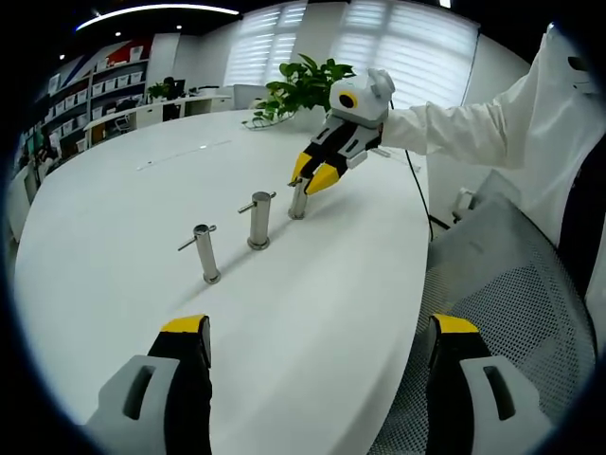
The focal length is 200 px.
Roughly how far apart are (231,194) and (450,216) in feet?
8.153

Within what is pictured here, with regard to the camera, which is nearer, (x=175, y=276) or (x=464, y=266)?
(x=175, y=276)

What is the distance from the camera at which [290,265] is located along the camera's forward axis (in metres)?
0.218

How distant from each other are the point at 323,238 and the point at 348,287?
0.080 m

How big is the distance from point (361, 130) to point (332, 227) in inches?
5.82

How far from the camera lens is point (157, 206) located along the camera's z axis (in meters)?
0.235

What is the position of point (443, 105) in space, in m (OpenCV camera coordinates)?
(1.431, -1.408, 1.574)

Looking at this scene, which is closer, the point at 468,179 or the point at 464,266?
the point at 464,266

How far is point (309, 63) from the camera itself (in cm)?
63.5

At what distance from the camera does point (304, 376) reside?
0.129 metres

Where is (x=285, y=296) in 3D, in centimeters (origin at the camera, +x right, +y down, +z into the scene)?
(-3.0, 6.3, 18.7)

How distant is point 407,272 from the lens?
0.251m

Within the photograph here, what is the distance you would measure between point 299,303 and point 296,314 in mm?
12

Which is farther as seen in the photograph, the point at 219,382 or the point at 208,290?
the point at 208,290

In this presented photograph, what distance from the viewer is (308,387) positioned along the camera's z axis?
0.403ft

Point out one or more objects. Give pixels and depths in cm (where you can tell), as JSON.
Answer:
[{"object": "mesh chair", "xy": [502, 285]}, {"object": "potted plant", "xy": [303, 80], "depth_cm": 64.8}]

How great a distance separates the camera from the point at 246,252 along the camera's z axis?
0.218m

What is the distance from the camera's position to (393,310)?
7.81 inches
